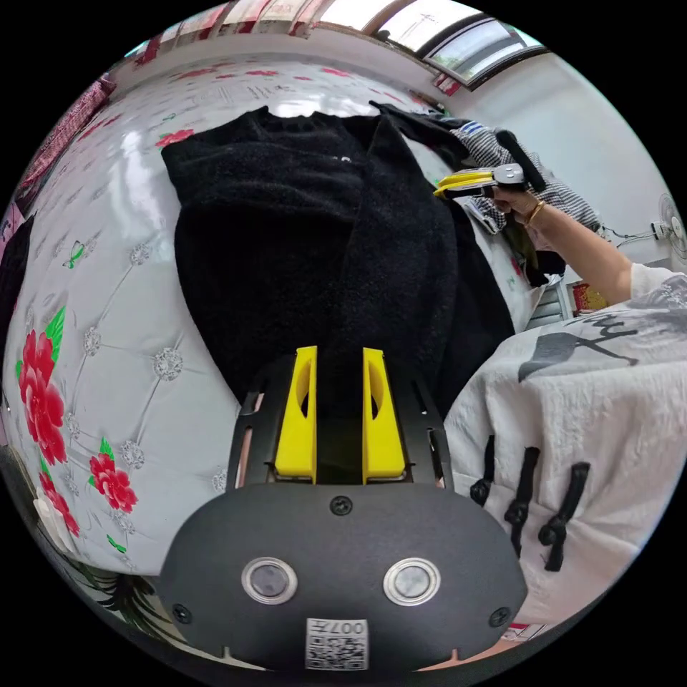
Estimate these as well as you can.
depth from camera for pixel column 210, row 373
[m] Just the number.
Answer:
0.171
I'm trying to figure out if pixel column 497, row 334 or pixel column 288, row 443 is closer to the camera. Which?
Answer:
pixel column 288, row 443
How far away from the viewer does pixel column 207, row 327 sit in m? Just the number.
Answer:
0.159
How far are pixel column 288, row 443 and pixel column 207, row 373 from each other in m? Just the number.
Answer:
0.155
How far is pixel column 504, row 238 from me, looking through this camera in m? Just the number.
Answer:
0.523
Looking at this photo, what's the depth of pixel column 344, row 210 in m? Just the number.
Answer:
0.228
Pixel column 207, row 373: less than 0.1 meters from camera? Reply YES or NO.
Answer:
NO.
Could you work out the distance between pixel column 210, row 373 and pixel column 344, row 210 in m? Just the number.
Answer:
0.251
